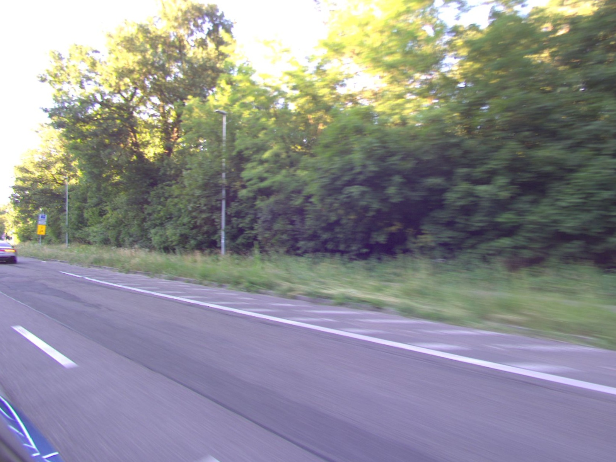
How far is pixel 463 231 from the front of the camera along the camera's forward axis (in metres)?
13.4

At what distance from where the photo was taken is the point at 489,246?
39.7ft

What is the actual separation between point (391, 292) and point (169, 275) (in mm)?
10045

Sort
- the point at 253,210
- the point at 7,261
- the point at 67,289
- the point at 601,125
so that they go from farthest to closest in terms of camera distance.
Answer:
the point at 7,261
the point at 253,210
the point at 67,289
the point at 601,125

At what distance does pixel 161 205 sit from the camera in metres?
29.8

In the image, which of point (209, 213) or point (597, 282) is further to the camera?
point (209, 213)

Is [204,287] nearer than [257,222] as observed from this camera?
Yes

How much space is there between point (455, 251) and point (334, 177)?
17.0 feet

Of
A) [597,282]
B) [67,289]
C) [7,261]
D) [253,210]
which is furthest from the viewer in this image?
[7,261]

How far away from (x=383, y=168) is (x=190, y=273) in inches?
341

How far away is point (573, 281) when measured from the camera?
33.2 feet

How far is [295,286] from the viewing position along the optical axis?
11.6 m

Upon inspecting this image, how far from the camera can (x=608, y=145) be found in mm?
10837

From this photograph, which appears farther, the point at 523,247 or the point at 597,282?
the point at 523,247

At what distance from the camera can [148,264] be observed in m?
18.5

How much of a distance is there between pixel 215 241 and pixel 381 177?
17.3 meters

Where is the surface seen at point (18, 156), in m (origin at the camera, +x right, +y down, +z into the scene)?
(-41.43, -10.38, 57.26)

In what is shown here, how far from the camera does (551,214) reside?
11.0 m

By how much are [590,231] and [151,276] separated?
16164 millimetres

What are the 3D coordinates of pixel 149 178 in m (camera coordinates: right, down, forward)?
(-13.02, -4.19, 32.32)

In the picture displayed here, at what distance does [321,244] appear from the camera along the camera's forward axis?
60.2 ft

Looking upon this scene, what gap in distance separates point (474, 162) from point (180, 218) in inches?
814

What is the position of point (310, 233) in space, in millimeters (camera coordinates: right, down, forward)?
(133, 123, 18276)
